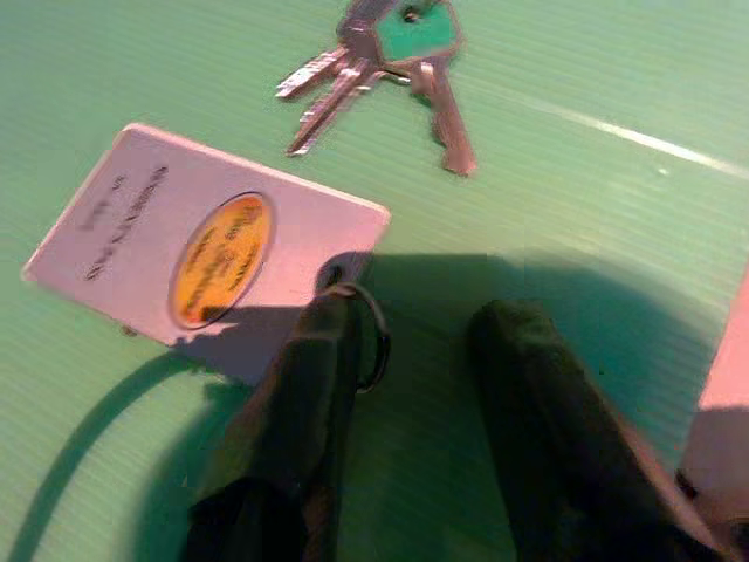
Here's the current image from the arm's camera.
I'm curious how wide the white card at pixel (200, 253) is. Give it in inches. approximately 2.0 inches
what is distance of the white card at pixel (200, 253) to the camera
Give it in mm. approximately 118 millimeters
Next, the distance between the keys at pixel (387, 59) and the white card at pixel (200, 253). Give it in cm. approximately 6.7 centimeters
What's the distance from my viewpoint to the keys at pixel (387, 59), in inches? approximately 4.7 inches
